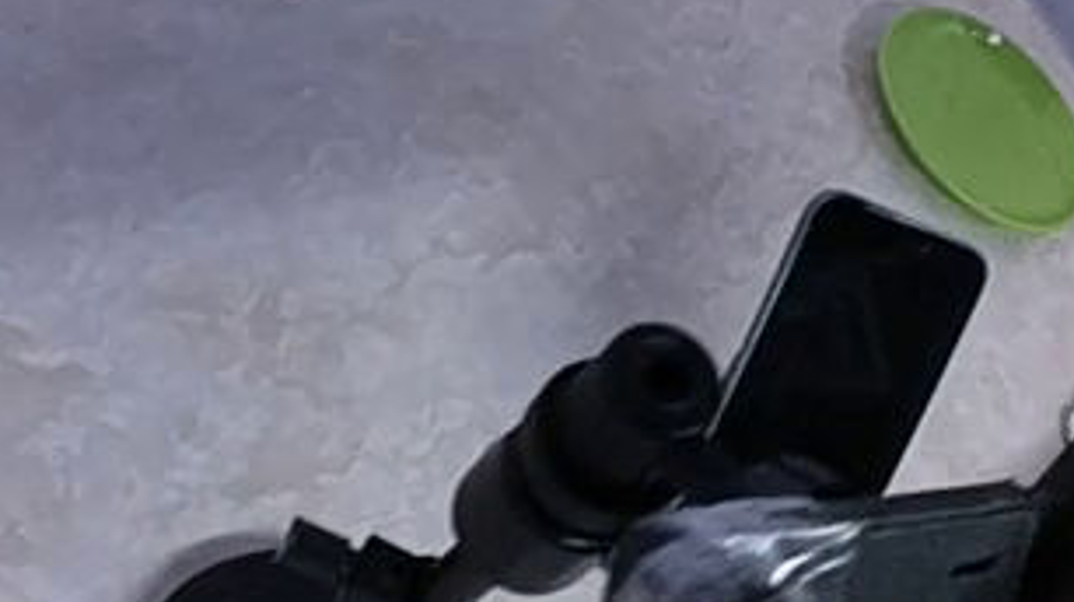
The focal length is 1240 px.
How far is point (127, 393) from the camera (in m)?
0.40
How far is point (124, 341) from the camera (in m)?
0.41
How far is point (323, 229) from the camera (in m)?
0.47
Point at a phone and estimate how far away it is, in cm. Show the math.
Location: (872, 302)
Edge pixels: (793, 471), (906, 222)
Apparent size = √((906 - 793)² + (471 - 222)²) = 273 px
True size ≈ 9.1 cm
Distance = focal length × true size / apparent size = 1240 × 9.1 / 273 = 41.3 cm
